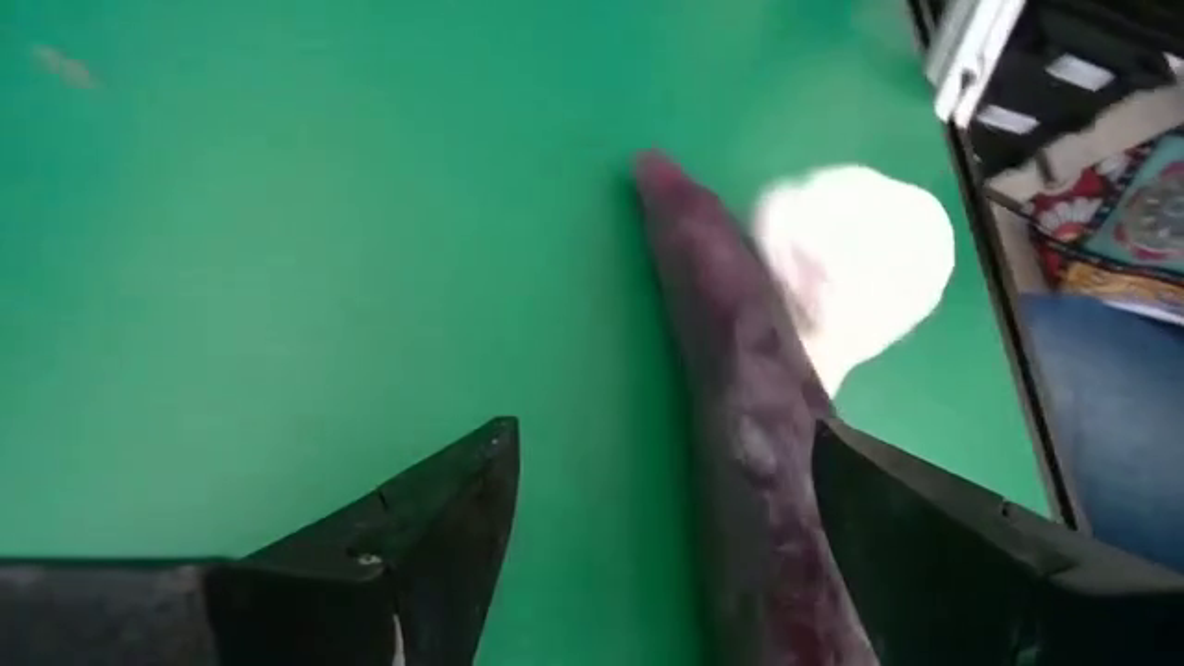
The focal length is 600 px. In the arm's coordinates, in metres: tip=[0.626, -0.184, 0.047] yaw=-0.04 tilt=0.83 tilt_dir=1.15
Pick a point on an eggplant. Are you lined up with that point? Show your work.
Eggplant: pixel (783, 618)
Going straight down, the gripper lands at: (560, 489)
Error right in the image ~ 0.034 m
Error up in the image ~ -0.031 m
Image right, in the arm's axes = (cos(yaw), sin(yaw)) = (cos(-0.04), sin(-0.04)) = (0.999, -0.040)
Image up, in the arm's axes = (-sin(yaw), cos(yaw)) = (0.040, 0.999)
Move = error right * image right + error up * image up = 0.034 * (0.999, -0.040) + (-0.031) * (0.040, 0.999) = (0.033, -0.032) m
Target = tip + move = (0.626, -0.184) + (0.033, -0.032) = (0.659, -0.216) m
Length of the move = sqrt(0.033**2 + (-0.032)**2) = 0.046 m
Lined up (within 0.02 m)? 0.046 >= 0.02, so no
